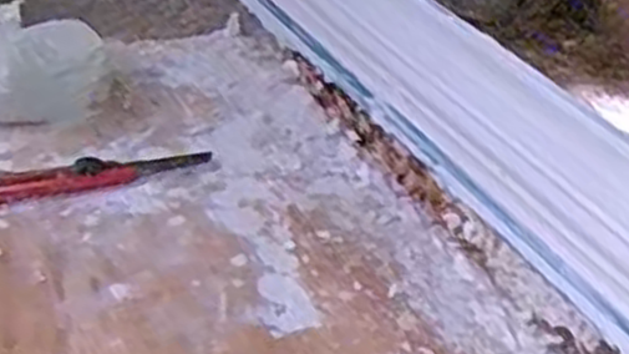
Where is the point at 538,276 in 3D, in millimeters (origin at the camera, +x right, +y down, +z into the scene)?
(154, 68, 664)

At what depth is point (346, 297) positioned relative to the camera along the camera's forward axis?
680mm

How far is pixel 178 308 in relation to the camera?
25.28 inches

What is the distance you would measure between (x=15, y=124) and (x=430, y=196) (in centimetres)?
35.5

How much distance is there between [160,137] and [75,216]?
143 millimetres

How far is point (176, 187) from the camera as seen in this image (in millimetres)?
765

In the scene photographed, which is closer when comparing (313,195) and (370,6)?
(313,195)

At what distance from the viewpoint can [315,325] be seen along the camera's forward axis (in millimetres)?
654

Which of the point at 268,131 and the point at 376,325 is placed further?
the point at 268,131

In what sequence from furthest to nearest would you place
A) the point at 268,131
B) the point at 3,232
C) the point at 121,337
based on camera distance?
the point at 268,131 → the point at 3,232 → the point at 121,337

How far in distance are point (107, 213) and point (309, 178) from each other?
0.169 m

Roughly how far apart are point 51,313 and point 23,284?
4.1 cm

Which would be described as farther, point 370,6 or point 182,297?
point 370,6

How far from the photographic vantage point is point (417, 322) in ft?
2.183

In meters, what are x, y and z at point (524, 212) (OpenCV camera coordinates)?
(0.156, 0.026, 0.712)

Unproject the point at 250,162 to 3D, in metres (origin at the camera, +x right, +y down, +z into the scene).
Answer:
(-0.053, -0.012, 0.801)

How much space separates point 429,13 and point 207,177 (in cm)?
32.8

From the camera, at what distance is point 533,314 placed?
671 mm

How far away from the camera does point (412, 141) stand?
0.769 m

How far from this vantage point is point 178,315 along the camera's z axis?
63.7cm

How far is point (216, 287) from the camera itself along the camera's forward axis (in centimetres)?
66.8

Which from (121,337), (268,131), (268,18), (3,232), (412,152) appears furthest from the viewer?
(268,18)

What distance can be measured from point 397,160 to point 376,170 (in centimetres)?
2.1
